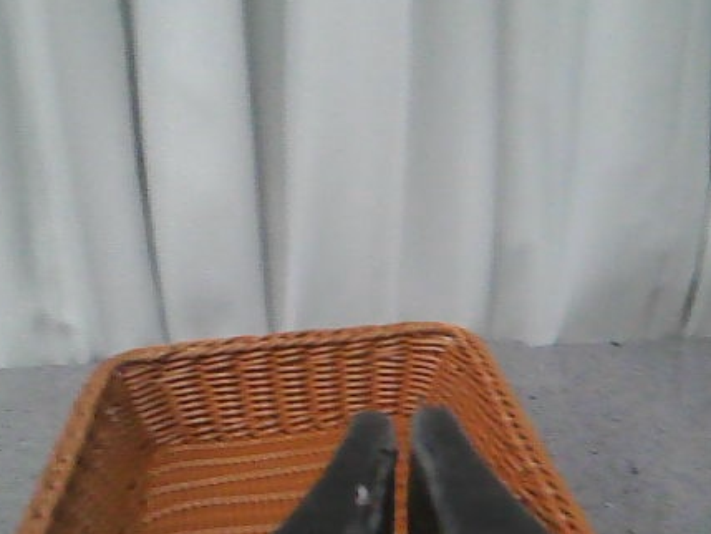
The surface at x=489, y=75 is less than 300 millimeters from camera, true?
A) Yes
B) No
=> B
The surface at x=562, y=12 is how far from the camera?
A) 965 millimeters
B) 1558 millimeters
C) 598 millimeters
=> C
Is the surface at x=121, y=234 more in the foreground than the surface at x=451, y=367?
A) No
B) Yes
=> A
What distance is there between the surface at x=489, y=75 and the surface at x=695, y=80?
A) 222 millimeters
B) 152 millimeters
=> B
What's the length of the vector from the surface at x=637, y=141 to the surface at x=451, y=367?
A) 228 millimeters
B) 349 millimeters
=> A
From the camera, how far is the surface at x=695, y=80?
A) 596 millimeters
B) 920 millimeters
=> A
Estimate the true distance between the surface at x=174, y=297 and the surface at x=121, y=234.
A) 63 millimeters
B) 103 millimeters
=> A
